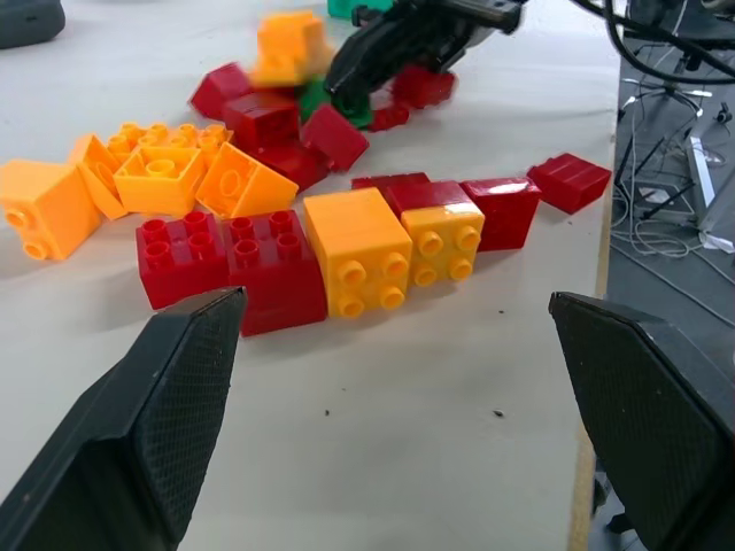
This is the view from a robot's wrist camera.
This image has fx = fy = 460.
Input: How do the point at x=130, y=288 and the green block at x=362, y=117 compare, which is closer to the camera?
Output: the point at x=130, y=288
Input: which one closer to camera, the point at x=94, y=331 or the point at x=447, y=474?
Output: the point at x=447, y=474
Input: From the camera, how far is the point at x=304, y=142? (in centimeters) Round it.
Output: 24 cm
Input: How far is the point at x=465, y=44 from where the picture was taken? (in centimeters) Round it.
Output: 27 cm
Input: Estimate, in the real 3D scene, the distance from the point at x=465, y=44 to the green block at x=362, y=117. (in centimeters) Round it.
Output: 8 cm
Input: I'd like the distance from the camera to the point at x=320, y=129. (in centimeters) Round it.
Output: 23 cm
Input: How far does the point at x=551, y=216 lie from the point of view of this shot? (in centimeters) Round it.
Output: 23 cm
